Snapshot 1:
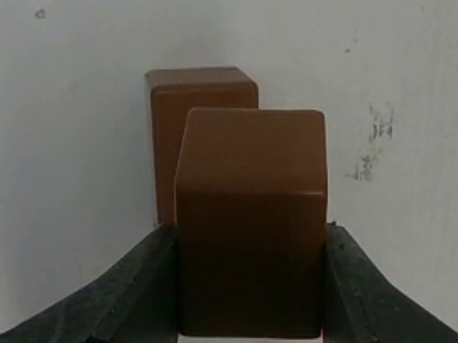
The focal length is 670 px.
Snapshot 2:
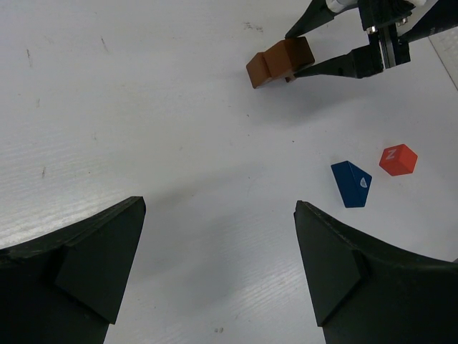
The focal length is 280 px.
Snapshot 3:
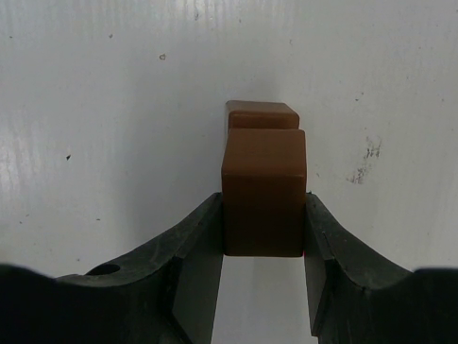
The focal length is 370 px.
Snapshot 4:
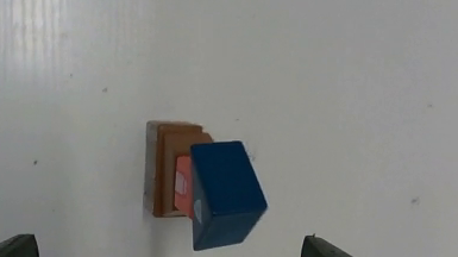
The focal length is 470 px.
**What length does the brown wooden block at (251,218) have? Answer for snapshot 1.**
about 0.048 m

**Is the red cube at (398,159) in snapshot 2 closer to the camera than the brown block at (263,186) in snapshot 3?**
no

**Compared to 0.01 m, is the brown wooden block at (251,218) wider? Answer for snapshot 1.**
yes

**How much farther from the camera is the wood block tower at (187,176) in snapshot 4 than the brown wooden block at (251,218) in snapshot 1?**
0.122 m

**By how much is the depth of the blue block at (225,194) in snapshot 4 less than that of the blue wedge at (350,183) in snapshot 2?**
0.107 m

